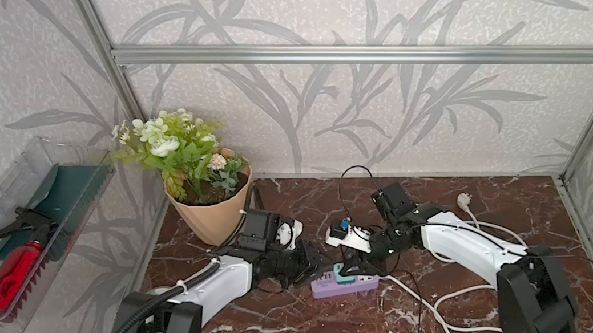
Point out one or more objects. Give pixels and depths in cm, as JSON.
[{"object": "artificial white flower plant", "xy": [182, 146], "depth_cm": 88.7}, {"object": "red spray bottle", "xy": [15, 271], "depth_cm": 61.3}]
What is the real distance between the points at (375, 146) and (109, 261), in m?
0.739
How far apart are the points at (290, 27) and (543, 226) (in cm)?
80.8
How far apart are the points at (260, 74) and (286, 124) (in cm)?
15.9
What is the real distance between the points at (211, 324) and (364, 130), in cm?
63.2
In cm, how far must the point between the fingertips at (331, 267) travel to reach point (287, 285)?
10.8
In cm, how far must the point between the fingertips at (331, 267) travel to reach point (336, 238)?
10.9
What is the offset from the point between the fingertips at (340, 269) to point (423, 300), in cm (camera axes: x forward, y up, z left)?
4.8, -7.6, -18.9
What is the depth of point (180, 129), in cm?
90.1
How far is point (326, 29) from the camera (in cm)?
93.7
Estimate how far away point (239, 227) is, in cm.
75.5
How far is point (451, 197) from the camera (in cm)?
118.4
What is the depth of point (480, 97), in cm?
107.8
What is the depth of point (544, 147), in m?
1.199
